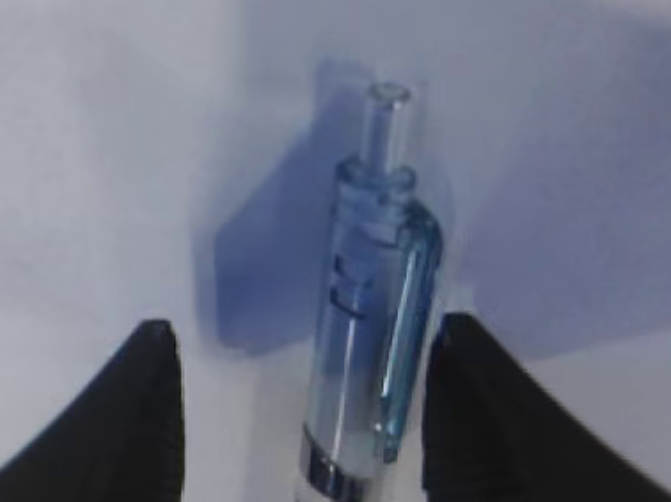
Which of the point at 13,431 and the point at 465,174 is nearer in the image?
the point at 465,174

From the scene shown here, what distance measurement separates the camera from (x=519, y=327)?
0.130m

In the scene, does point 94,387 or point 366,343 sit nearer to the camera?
point 94,387

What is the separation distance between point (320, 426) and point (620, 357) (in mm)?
45

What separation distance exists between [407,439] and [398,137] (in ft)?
0.167

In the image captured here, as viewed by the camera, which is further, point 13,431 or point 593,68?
point 13,431

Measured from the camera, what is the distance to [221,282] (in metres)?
0.130

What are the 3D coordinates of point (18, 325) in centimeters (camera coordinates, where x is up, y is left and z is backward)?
(-1.2, 4.9, -13.6)

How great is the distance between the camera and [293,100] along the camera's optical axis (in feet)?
0.379

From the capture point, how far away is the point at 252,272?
12.9cm

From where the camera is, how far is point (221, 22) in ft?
0.364

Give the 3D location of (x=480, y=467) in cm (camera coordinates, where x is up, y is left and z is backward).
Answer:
(-2.2, -1.5, -9.4)

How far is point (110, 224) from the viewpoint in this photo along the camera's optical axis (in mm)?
127

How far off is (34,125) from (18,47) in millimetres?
11

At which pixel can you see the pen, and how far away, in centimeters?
(364, 355), 12.4 centimeters

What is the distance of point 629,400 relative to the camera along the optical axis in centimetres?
13.5

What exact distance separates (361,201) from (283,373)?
3.5 centimetres

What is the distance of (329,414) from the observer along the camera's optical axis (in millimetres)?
132
